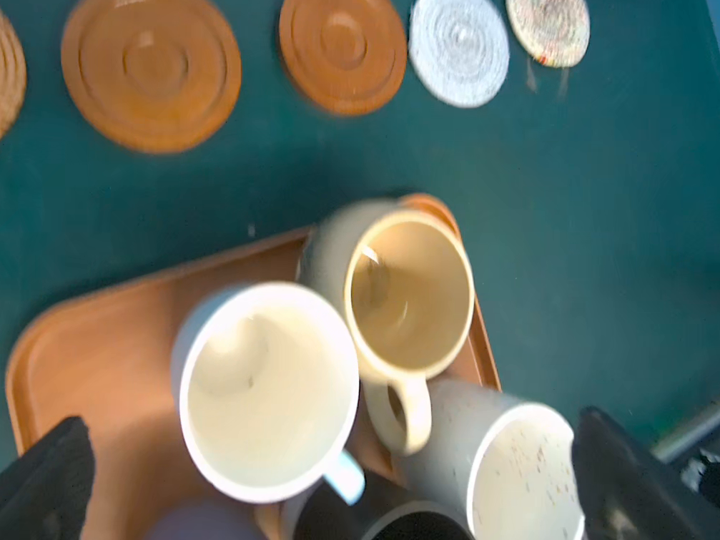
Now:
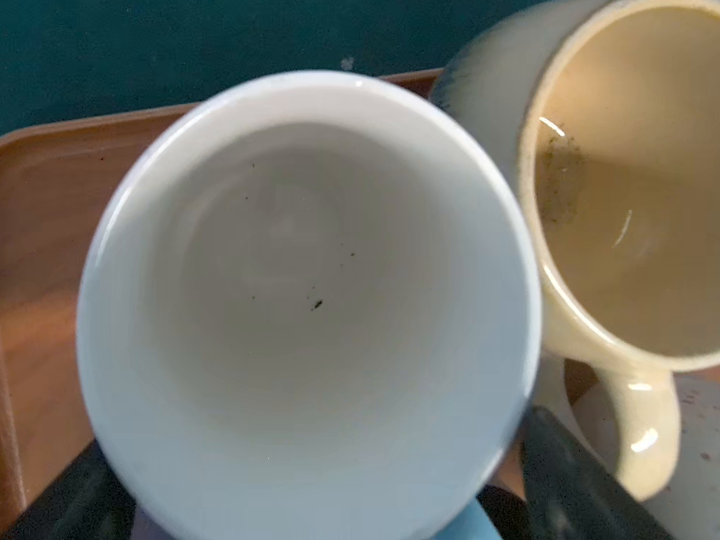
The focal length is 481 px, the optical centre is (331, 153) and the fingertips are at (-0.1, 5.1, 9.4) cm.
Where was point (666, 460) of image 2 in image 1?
[425, 428]
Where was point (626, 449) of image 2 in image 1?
[408, 425]
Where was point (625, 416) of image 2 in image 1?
[406, 408]
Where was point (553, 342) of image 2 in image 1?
[371, 380]
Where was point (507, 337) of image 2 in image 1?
[343, 399]
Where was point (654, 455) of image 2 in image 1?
[419, 427]
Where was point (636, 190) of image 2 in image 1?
[410, 288]
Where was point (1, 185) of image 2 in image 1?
[43, 346]
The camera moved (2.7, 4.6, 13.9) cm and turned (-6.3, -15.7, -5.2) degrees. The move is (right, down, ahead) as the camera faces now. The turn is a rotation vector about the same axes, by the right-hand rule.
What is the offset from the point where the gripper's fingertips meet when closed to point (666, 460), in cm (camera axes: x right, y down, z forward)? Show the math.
Same point in image 1: (425, 428)
Lens distortion: small
Corrected for the turn = (425, 428) rotated by (6.3, 15.7, 5.2) degrees = (538, 395)
Shift in x = 538 - 666 = -128 px
Pixels from centre = 538 - 331 = 207 px
Depth = (focal length * move right - pixels from centre * move ahead) / shift = (481 * 2.7 - 207 * 13.9) / (-128) = (1298.7 - 2877.3) / (-128) = -1578.6 / (-128) = 12.3 cm
Right of the camera: about 8.6 cm
Down from the camera: about 7.3 cm
Offset = (right, down, depth) - fingertips = (8.6, 7.3, 12.3) - (-0.1, 5.1, 9.4) = (8.7, 2.2, 2.9) cm
Between the fingers? no
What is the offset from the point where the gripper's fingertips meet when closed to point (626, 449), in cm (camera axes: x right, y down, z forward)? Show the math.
Same point in image 1: (408, 425)
Lens distortion: small
Corrected for the turn = (408, 425) rotated by (6.3, 15.7, 5.2) degrees = (520, 388)
Shift in x = 520 - 626 = -106 px
Pixels from centre = 520 - 331 = 189 px
Depth = (focal length * move right - pixels from centre * move ahead) / shift = (481 * 2.7 - 189 * 13.9) / (-106) = (1298.7 - 2627.1) / (-106) = -1328.4 / (-106) = 12.5 cm
Right of the camera: about 7.7 cm
Down from the camera: about 7.1 cm
Offset = (right, down, depth) - fingertips = (7.7, 7.1, 12.5) - (-0.1, 5.1, 9.4) = (7.8, 2.0, 3.1) cm
Between the fingers? no
